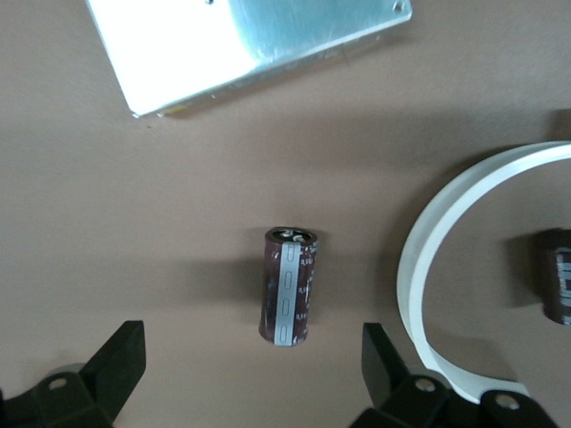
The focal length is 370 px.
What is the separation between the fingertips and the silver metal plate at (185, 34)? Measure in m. Approx. 0.138 metres
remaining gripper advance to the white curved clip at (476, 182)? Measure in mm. Approx. 28 millimetres
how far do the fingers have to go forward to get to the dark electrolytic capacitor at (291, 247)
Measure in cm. Approx. 3.4 centimetres
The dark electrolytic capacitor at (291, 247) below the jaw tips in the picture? Nope
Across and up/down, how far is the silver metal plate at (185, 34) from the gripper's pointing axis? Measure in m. 0.029 metres to the left; 0.135 metres up
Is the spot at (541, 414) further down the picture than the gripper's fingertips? Yep
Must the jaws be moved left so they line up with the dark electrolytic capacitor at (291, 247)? Nope
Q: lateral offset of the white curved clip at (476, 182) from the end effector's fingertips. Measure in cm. 11.1 centimetres to the right
